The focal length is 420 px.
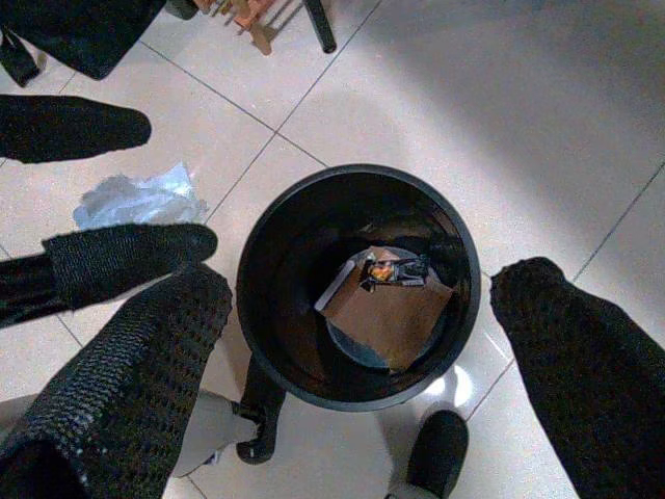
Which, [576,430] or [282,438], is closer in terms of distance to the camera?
[576,430]

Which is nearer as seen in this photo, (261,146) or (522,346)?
(522,346)

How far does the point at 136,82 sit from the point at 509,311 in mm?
989

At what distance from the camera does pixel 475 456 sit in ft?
1.855

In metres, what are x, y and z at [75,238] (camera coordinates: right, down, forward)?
(-0.078, -0.002, 0.127)

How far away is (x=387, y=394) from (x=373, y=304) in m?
0.213

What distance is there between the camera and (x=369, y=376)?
1.856 ft

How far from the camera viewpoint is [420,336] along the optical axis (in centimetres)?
57.0

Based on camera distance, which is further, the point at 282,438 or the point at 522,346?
the point at 282,438

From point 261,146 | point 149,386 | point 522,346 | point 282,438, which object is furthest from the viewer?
point 261,146

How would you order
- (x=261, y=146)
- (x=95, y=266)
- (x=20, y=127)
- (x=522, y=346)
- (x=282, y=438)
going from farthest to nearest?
(x=261, y=146), (x=282, y=438), (x=20, y=127), (x=95, y=266), (x=522, y=346)

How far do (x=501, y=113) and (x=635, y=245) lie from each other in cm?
27.2

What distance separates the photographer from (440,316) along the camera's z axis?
1.825 ft

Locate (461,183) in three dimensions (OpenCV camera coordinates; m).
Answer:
(0.201, -0.097, 0.652)

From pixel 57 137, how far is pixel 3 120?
0.058 feet

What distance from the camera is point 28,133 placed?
16.0 cm

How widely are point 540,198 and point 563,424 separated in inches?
24.16

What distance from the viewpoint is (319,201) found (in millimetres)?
488

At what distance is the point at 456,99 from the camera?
0.686m

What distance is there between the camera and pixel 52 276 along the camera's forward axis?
0.402ft

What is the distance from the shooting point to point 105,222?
15.8cm

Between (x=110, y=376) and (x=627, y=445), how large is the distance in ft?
0.251

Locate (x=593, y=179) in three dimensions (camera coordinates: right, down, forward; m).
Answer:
(0.381, -0.097, 0.607)
